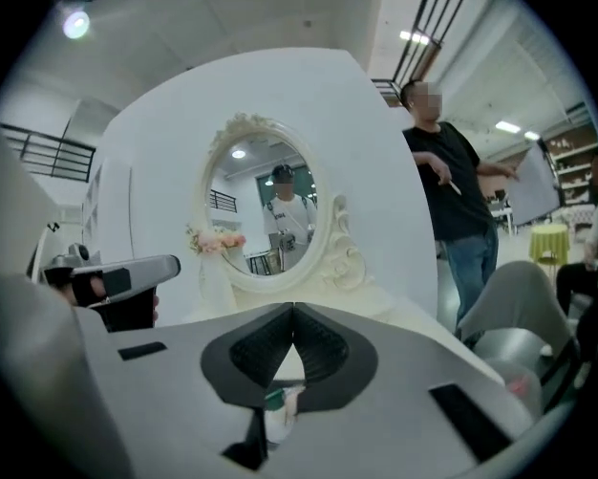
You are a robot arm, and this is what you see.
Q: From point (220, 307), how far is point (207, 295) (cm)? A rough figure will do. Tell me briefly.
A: Somewhere around 6 centimetres.
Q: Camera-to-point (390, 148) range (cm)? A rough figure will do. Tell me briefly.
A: It's roughly 44 centimetres from the lens.
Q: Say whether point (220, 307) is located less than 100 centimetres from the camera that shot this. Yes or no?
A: Yes
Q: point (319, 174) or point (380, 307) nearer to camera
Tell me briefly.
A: The nearer one is point (380, 307).
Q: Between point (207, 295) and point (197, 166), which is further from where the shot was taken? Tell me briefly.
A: Farther: point (197, 166)
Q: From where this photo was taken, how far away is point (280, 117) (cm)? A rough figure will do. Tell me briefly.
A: Maybe 45 centimetres.
